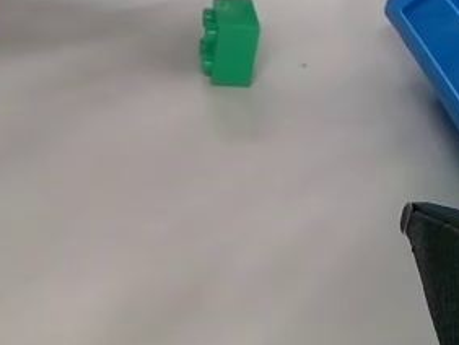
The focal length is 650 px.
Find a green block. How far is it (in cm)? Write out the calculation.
Pixel: (230, 26)
Endpoints: (202, 40), (256, 43)
Apparent span = √((256 - 202)² + (43 - 40)²) = 54 px
True span ≈ 2.5 cm
Distance = focal length · true span / apparent span = 650 · 2.5 / 54 = 30.1 cm
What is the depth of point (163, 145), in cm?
27.6
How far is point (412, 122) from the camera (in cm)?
29.2
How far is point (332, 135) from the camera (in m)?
0.284
